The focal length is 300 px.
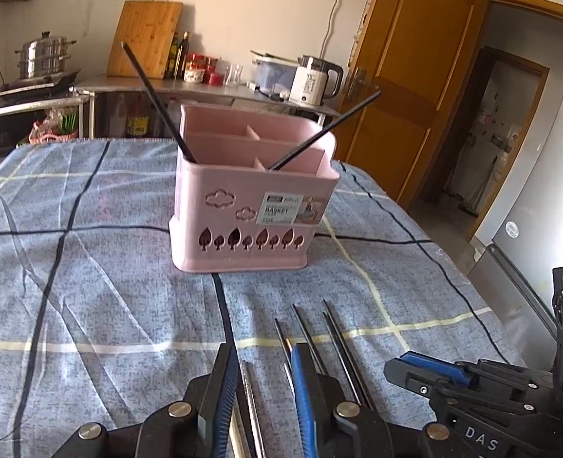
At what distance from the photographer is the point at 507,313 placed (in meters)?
0.758

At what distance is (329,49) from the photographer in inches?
60.60

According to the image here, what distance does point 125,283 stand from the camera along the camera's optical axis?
0.775ft

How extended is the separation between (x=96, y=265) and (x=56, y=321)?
74 mm

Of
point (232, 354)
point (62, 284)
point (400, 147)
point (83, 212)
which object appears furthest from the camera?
point (400, 147)

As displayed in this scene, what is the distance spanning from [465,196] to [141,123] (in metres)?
3.693

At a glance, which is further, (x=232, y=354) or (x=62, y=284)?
(x=62, y=284)

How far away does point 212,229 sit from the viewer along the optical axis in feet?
0.873

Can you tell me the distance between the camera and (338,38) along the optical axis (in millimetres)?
1510

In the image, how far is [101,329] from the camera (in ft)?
0.631

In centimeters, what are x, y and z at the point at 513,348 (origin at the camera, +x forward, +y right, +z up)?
(29.9, 32.8, -14.8)

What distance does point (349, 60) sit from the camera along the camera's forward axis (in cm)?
158.7

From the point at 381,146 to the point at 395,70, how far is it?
0.461 meters

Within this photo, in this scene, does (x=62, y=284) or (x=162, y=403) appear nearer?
(x=162, y=403)

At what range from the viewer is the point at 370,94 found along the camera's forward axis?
1394 mm

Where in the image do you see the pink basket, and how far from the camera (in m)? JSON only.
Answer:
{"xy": [253, 207], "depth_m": 0.266}

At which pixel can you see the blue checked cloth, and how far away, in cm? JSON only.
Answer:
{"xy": [51, 299], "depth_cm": 19.6}

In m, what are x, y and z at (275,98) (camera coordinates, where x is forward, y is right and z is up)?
(1.216, -0.019, 0.568)

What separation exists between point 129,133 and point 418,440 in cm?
161.9
